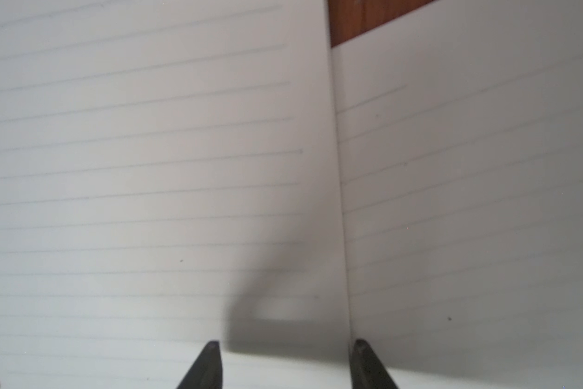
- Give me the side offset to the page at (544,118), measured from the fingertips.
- right by 58 mm
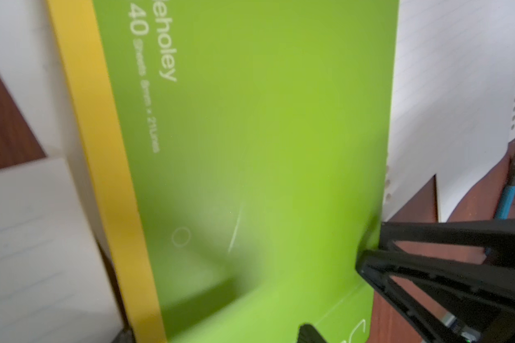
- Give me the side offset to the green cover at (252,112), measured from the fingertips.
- right by 11 mm
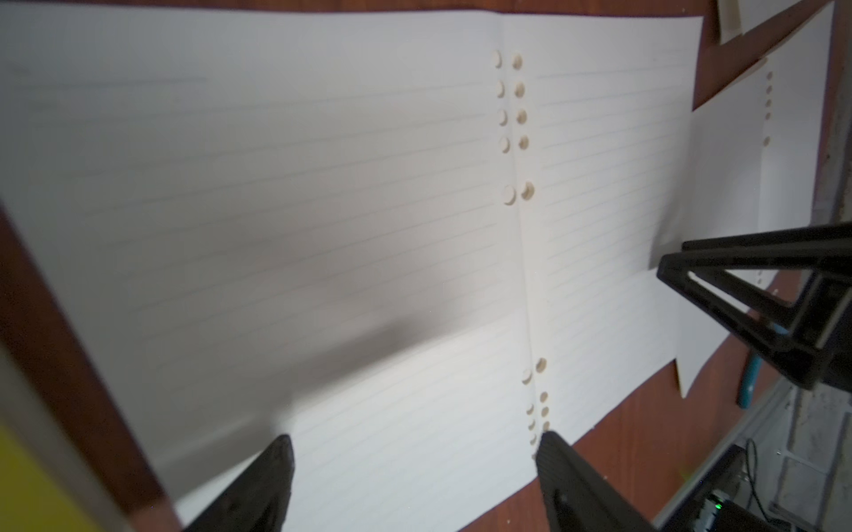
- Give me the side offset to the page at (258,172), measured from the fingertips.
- left by 47 mm
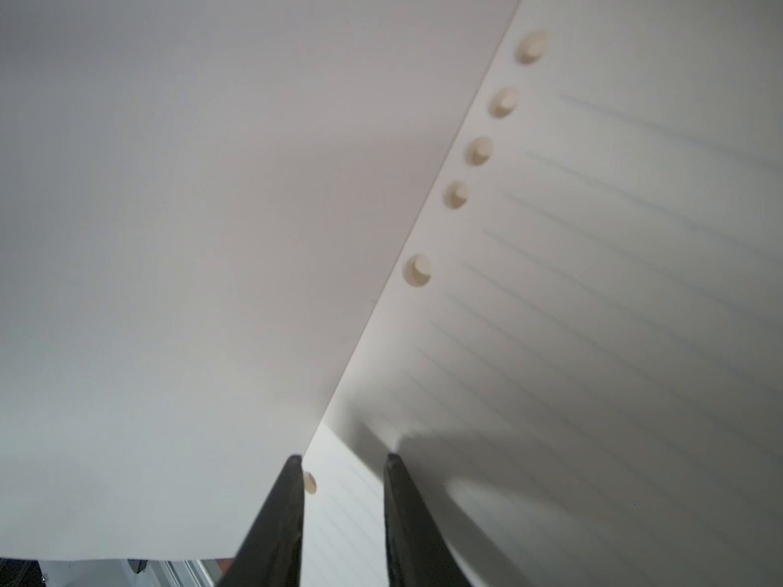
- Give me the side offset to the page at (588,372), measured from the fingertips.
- right by 47 mm
